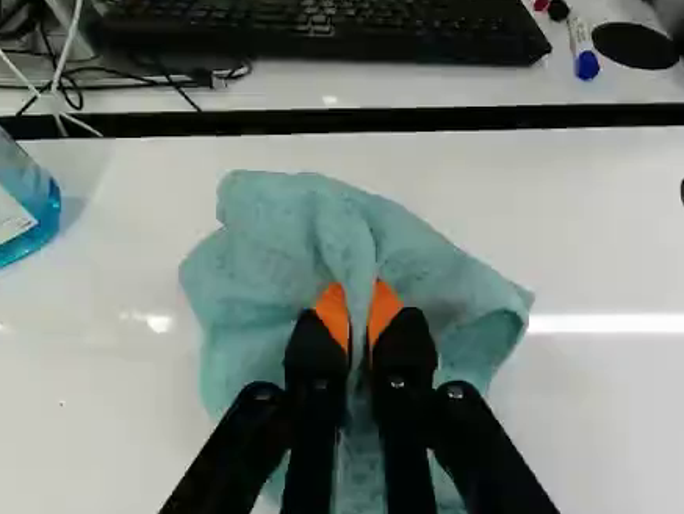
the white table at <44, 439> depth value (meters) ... 0.21
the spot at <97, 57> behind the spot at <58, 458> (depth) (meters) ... 0.15
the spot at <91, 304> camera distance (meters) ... 0.25
